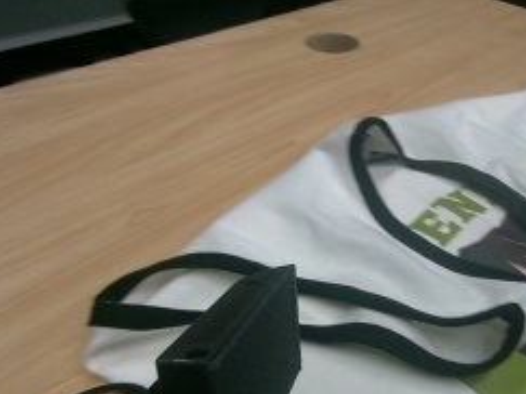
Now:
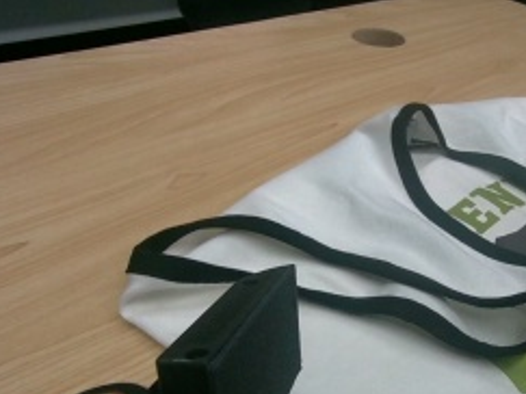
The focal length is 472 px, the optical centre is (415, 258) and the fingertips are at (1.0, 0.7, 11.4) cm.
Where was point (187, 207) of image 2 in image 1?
[146, 246]
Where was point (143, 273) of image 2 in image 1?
[105, 325]
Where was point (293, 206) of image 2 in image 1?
[254, 237]
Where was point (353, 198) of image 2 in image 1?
[314, 222]
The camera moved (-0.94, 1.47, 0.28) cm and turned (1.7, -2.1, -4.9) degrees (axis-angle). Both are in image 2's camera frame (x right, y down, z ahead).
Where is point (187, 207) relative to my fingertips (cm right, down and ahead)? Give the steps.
In image 1: (146, 246)
Lens distortion: small
With the camera's turn undone = (146, 246) rotated by (-1.7, 2.1, 4.9) degrees = (170, 238)
Shift in y = 238 - 207 = 31 px
Pixels from centre = 238 - 258 = -20 px
Depth = (focal length * move down - pixels from centre * move ahead) / shift = (472 * 1.47 - (-20) * 0.28) / 31 = (693.84 - (-5.6)) / 31 = 699.44 / 31 = 22.6 cm
Right of the camera = (x - centre x) * depth / focal length = (187 - 415) * 22.6 / 472 = -10.9 cm
Down from the camera = (y - centre y) * depth / focal length = (207 - 258) * 22.6 / 472 = -2.4 cm
Offset = (right, down, depth) - fingertips = (-10.9, -2.4, 22.6) - (1.0, 0.7, 11.4) = (-11.9, -3.1, 11.2) cm
Is that point where the fingertips would close? no
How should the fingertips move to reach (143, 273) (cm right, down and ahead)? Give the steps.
In image 1: (105, 325)
Lens distortion: small
With the camera's turn undone = (105, 325) rotated by (-1.7, 2.1, 4.9) degrees = (123, 312)
Shift in y = 312 - 273 = 39 px
Pixels from centre = 312 - 258 = 54 px
Depth = (focal length * move down - pixels from centre * move ahead) / shift = (472 * 1.47 - 54 * 0.28) / 39 = (693.84 - 15.12) / 39 = 678.72 / 39 = 17.4 cm
Right of the camera = (x - centre x) * depth / focal length = (143 - 415) * 17.4 / 472 = -10.0 cm
Down from the camera = (y - centre y) * depth / focal length = (273 - 258) * 17.4 / 472 = 0.6 cm
Offset = (right, down, depth) - fingertips = (-10.0, 0.6, 17.4) - (1.0, 0.7, 11.4) = (-11.0, -0.1, 6.0) cm
Is that point where the fingertips would close? no
